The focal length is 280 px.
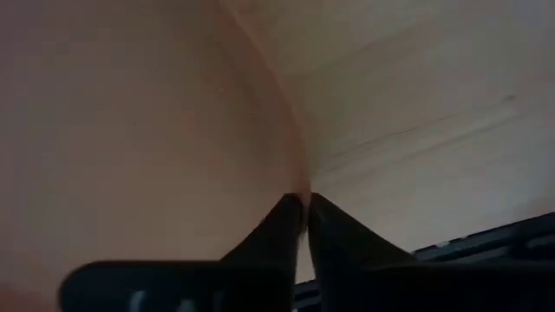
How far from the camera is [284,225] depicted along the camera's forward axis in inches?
3.00

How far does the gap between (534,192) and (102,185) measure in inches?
7.45

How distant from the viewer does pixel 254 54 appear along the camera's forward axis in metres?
0.088

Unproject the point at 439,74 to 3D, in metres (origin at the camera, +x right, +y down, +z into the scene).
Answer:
(0.055, -0.029, 0.096)

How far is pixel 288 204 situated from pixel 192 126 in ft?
0.144

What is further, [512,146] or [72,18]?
[512,146]

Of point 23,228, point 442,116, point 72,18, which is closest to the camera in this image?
point 72,18

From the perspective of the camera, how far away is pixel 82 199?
11.8cm

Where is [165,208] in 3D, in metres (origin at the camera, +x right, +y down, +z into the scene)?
(-0.049, 0.021, 0.121)

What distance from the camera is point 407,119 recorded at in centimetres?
10.5

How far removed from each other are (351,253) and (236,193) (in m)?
0.065

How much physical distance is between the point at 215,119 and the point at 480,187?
0.119 m

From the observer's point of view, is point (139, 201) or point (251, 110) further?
point (139, 201)

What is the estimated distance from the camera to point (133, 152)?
107mm

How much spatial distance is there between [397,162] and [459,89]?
1.36 inches

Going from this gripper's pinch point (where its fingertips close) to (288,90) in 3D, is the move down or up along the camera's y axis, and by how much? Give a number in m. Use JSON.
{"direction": "up", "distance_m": 0.042}

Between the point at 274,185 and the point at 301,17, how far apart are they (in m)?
0.062

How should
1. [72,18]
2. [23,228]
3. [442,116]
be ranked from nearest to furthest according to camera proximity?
[72,18], [442,116], [23,228]

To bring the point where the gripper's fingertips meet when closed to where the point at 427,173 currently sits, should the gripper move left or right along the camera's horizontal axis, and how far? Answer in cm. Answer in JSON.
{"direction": "right", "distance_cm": 5.3}

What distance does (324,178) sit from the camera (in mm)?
119

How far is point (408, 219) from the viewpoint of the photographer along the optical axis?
0.136 m

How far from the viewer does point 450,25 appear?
0.088 metres

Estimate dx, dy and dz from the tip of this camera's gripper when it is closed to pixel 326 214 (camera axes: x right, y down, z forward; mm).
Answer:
(4, -2, -25)

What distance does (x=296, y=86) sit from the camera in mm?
97

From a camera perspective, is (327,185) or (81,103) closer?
(81,103)

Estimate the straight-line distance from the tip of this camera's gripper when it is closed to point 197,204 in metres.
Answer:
0.046

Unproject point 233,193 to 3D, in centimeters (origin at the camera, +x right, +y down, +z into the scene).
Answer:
(-1.9, 1.4, 11.7)
